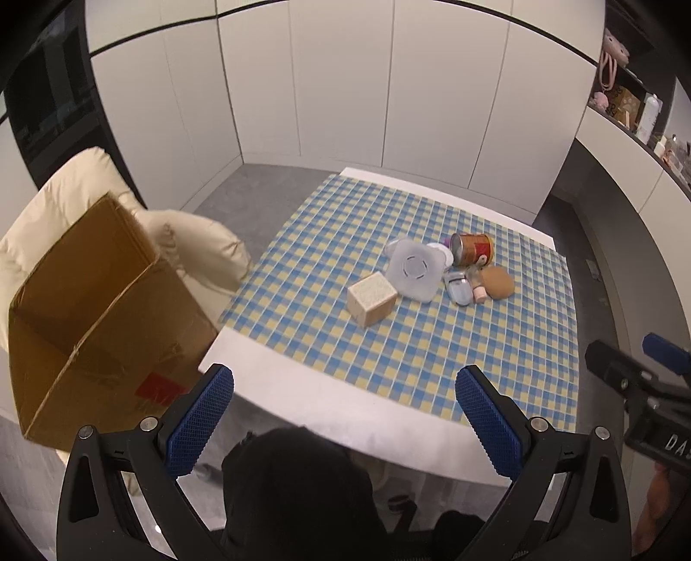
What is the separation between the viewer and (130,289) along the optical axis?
18.6 centimetres

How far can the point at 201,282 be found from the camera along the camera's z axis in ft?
1.46

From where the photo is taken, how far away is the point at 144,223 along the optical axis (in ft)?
1.34

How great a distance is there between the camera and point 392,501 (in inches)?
20.57

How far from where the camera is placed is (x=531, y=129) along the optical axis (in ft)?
2.58

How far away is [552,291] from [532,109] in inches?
37.05

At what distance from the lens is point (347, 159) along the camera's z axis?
1283mm

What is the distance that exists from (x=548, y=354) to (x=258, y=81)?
1558 mm

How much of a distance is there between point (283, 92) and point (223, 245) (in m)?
1.14

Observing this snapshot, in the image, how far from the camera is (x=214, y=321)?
406 mm

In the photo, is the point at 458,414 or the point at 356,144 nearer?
the point at 458,414

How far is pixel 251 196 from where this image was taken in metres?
1.26

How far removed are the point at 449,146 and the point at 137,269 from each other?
1.27 meters

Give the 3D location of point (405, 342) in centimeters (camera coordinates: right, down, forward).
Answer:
(8.2, 6.8, 34.2)

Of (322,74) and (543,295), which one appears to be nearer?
(543,295)

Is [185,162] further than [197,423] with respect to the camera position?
Yes

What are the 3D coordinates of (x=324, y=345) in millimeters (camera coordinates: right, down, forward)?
(-26, 71, 340)
